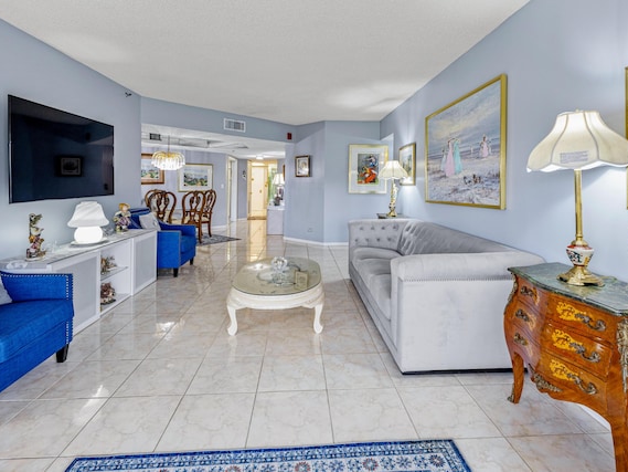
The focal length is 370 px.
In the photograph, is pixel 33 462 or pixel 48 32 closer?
pixel 33 462

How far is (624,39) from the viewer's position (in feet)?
6.09

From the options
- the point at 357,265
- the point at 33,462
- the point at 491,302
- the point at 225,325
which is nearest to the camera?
the point at 33,462

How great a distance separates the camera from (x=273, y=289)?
307cm

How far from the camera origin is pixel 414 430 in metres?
1.86

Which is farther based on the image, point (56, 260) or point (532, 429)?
point (56, 260)

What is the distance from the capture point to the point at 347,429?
1878mm

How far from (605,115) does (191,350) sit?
3.10m

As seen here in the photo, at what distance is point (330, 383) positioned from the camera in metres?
2.34

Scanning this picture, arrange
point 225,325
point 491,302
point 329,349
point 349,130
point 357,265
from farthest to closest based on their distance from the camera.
point 349,130, point 357,265, point 225,325, point 329,349, point 491,302

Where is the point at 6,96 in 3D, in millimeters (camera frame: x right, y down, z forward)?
(-2649, -1199, 3245)

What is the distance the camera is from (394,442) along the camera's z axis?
1.77m

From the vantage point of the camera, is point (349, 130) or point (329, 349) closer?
point (329, 349)

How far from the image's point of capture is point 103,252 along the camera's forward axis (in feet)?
13.8

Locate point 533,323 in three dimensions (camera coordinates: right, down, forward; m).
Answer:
(1.12, 0.44, 1.82)

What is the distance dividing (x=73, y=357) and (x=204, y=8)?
9.30 feet

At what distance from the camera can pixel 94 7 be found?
116 inches

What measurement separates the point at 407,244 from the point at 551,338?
2.79 metres

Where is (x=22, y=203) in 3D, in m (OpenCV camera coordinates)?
(-2.68, -0.29, 3.46)

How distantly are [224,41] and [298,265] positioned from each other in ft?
7.61

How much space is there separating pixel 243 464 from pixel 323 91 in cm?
485

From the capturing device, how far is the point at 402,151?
5.87 m

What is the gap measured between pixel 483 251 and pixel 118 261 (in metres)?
3.86
